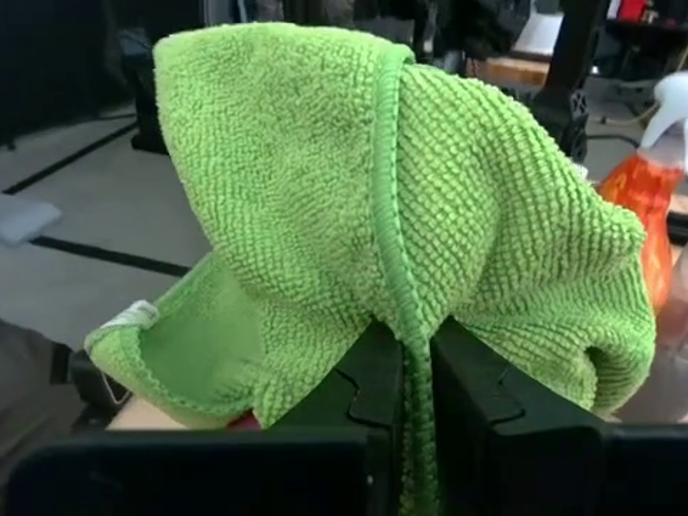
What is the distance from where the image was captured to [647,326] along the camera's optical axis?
10.6cm

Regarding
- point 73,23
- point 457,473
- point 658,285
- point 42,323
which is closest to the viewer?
point 457,473

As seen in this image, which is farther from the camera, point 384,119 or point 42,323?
point 42,323

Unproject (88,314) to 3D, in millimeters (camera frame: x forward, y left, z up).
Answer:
(1615, 855, -190)

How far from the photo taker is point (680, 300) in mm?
356

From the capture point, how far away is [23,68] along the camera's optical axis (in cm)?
254.7

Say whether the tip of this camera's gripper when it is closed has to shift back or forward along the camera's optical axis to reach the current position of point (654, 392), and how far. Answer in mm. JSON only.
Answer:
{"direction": "forward", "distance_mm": 253}

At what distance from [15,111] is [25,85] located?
14.9cm

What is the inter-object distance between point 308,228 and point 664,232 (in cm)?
36.5

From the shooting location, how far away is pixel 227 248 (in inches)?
4.17

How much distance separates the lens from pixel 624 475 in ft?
0.115

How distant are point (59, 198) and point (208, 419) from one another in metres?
2.462

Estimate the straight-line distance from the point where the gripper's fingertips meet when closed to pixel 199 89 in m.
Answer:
0.077

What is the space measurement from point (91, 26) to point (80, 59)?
19.7 cm

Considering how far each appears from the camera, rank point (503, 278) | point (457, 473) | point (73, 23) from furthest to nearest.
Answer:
point (73, 23)
point (503, 278)
point (457, 473)

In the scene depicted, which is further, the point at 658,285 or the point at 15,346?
the point at 15,346

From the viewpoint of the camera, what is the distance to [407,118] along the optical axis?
9.1 centimetres

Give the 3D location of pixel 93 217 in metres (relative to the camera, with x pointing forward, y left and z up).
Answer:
(2.100, 1.088, 0.179)

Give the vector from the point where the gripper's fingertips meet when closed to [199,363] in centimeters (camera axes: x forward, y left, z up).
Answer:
(3.5, 6.1, -1.4)

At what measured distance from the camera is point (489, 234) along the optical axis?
9.3 centimetres

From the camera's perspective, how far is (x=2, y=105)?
252.5cm

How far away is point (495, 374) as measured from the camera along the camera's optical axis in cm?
7.1

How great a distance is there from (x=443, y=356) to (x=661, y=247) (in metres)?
0.360

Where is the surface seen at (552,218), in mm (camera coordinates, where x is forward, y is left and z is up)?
(91, -42, 8)

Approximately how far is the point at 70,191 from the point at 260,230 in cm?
253.1

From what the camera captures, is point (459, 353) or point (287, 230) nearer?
point (459, 353)

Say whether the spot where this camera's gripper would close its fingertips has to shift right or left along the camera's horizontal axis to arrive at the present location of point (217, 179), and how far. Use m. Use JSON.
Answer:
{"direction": "left", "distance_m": 0.046}
